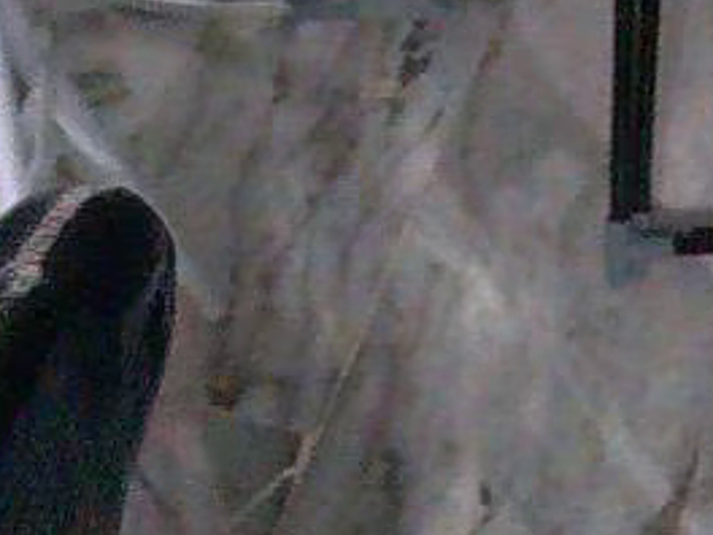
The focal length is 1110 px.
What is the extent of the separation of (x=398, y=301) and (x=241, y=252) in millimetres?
150

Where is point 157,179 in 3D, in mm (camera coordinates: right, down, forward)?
(-183, -83, 1043)

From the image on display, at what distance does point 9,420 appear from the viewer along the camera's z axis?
0.231 feet

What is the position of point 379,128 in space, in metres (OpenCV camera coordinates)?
(0.023, -0.133, 1.043)

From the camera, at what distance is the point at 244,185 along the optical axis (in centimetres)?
102.7

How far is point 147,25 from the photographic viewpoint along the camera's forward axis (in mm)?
1150

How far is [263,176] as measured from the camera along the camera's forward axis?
102.8cm

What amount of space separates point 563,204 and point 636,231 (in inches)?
4.49

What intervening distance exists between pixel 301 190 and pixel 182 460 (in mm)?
268

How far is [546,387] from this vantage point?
0.89 metres

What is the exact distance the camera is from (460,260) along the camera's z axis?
95.7 cm

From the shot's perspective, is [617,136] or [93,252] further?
[617,136]

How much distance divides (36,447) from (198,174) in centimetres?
97.8

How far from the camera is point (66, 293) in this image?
3.20 inches

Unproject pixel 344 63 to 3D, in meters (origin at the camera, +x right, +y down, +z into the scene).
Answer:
(-0.011, -0.204, 1.092)

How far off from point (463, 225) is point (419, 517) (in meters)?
0.27

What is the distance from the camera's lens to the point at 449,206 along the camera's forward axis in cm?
98.7

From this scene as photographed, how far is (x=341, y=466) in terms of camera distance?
873 millimetres

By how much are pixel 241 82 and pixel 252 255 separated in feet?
0.68
